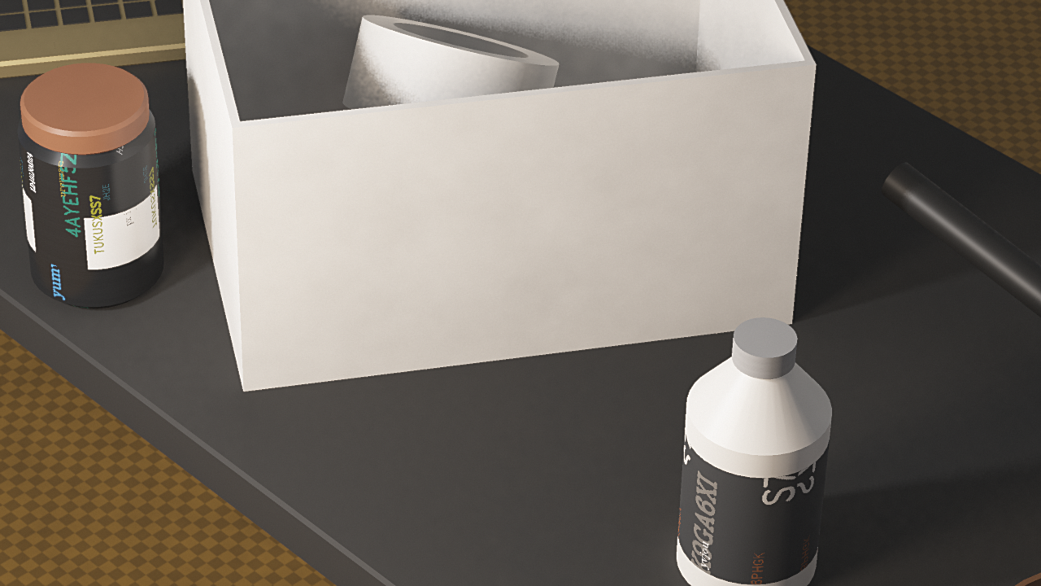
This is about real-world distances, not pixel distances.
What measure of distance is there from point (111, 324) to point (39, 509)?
34.22 inches

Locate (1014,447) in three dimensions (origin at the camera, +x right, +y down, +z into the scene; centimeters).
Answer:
(25.7, 8.0, 167.4)

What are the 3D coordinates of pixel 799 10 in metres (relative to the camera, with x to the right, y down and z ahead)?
(0.274, -0.278, 3.166)

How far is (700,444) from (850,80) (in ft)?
1.516

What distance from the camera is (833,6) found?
3.173 metres

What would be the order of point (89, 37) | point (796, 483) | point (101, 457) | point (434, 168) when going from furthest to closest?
1. point (101, 457)
2. point (89, 37)
3. point (434, 168)
4. point (796, 483)

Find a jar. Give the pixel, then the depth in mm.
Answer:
(90,185), 1690 mm

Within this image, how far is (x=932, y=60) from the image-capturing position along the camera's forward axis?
3102 mm

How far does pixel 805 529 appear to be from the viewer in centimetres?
155.9

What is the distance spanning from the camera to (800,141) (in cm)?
167.4

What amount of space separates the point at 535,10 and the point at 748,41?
5.48 inches

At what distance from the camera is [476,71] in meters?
1.705

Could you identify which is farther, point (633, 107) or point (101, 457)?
point (101, 457)

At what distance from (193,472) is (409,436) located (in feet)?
0.378

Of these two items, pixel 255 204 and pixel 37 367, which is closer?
pixel 255 204

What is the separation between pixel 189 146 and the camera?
186.8cm

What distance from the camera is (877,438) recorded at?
66.05 inches

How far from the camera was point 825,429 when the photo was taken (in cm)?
153.0
